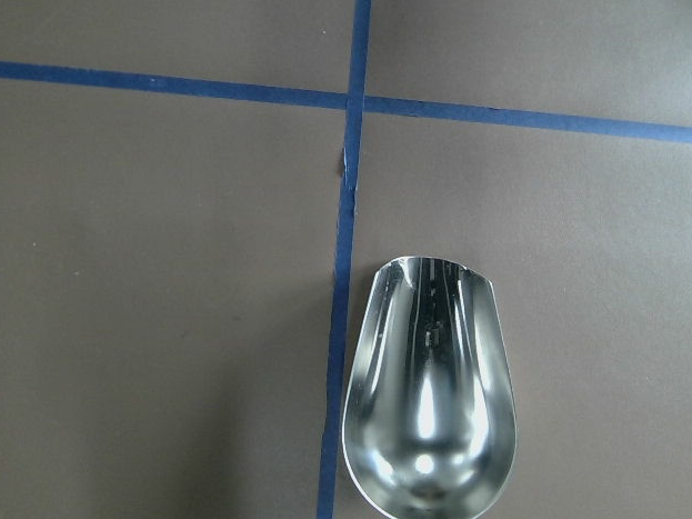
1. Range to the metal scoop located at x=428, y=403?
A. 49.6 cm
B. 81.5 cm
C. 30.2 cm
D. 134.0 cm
C
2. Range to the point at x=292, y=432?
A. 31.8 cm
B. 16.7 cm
A
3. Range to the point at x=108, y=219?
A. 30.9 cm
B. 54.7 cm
A
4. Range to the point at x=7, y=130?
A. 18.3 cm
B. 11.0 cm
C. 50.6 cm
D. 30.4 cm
D
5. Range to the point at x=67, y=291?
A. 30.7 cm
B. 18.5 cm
A
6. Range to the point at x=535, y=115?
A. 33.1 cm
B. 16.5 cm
A
